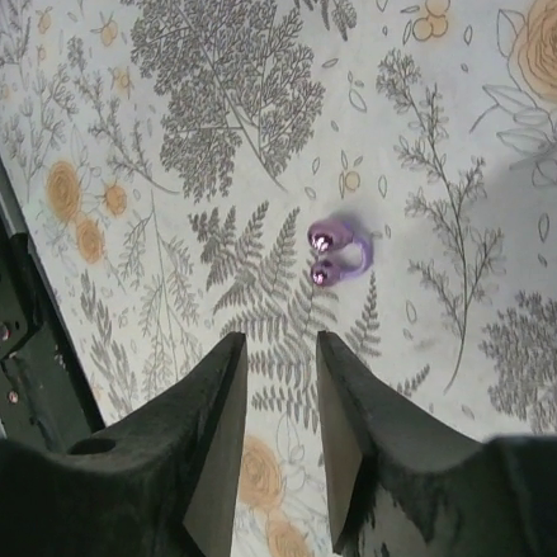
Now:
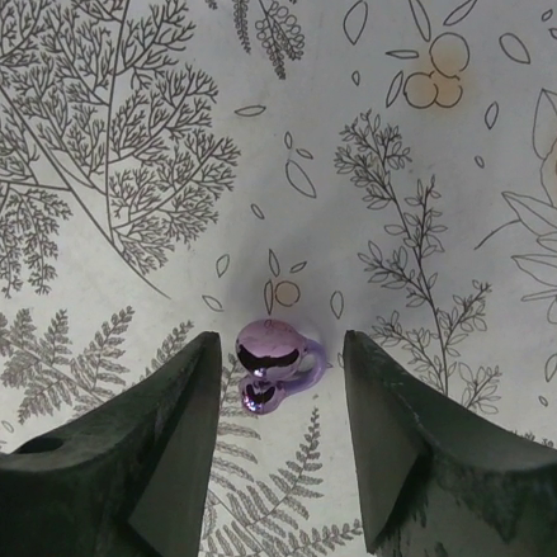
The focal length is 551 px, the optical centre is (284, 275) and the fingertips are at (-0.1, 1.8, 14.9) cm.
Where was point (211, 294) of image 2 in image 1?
[309, 186]
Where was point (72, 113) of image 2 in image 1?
[246, 83]
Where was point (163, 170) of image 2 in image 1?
[286, 108]
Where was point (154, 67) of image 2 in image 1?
[283, 49]
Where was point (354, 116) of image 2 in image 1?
[385, 54]
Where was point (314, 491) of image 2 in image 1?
[374, 350]
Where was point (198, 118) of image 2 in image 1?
[304, 73]
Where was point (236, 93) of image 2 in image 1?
[323, 54]
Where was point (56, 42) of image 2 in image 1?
[241, 46]
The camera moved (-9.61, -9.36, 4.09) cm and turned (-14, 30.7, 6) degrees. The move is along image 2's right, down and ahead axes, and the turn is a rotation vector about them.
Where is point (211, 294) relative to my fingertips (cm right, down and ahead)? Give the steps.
Match in image 1: (309, 186)
Lens distortion: small
Corrected for the turn = (309, 186) rotated by (14, -30.7, -6) degrees = (-44, 27)
Disparity in y = 27 - 294 = -267 px
Pixels from centre = 27 - 275 = -248 px
Depth = (focal length × move down - pixels from centre × move ahead) / disparity = (551 × (-9.36) - (-248) × 4.09) / (-267) = (-5157.36 - (-1014.32)) / (-267) = -4143.04 / (-267) = 15.5 cm
Right of the camera = (x - centre x) × depth / focal length = (211 - 284) × 15.5 / 551 = -2.1 cm
Down from the camera = (y - centre y) × depth / focal length = (294 - 275) × 15.5 / 551 = 0.5 cm
Offset = (right, down, depth) - fingertips = (-2.1, 0.5, 15.5) - (-0.1, 1.8, 14.9) = (-2.0, -1.3, 0.6) cm
Between the fingers? maybe
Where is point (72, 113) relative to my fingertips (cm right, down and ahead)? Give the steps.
Match in image 1: (246, 83)
Lens distortion: small
Corrected for the turn = (246, 83) rotated by (14, -30.7, -6) degrees = (-174, -136)
Disparity in y = -136 - 113 = -249 px
Pixels from centre = -136 - 275 = -411 px
Depth = (focal length × move down - pixels from centre × move ahead) / disparity = (551 × (-9.36) - (-411) × 4.09) / (-249) = (-5157.36 - (-1680.99)) / (-249) = -3476.37 / (-249) = 14.0 cm
Right of the camera = (x - centre x) × depth / focal length = (72 - 284) × 14.0 / 551 = -5.4 cm
Down from the camera = (y - centre y) × depth / focal length = (113 - 275) × 14.0 / 551 = -4.1 cm
Offset = (right, down, depth) - fingertips = (-5.4, -4.1, 14.0) - (-0.1, 1.8, 14.9) = (-5.3, -5.9, -0.9) cm
Between the fingers? no
